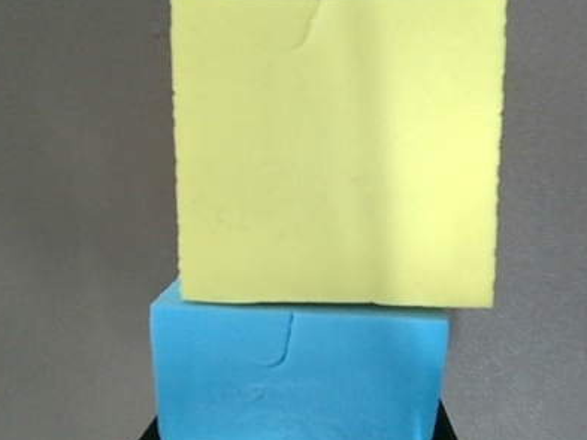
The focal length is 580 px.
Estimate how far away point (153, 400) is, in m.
0.182
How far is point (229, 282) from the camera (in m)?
0.112
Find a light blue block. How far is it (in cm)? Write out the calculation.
Pixel: (297, 407)
Opposite edges: (159, 419), (433, 419)
Size in the image = 433 - 159 = 274 px
Actual size ≈ 5.5 cm
Depth = focal length * actual size / size in the image = 580 * 5.5 / 274 = 11.6 cm
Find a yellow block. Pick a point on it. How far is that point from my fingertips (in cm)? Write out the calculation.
Where the fingertips would meet: at (304, 410), depth ≈ 16.4 cm
Yellow block: at (336, 117), depth ≈ 10.6 cm
Forward = object depth - fingertip depth = 10.6 - 16.4 = -5.8 cm
Right of the fingertips ≈ 1.0 cm
Down from the fingertips ≈ -7.5 cm
Distance = sqrt(forward^2 + right^2 + down^2) = sqrt((-5.8)^2 + 1.0^2 + (-7.5)^2) = 9.5 cm
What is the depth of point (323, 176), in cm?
10.8
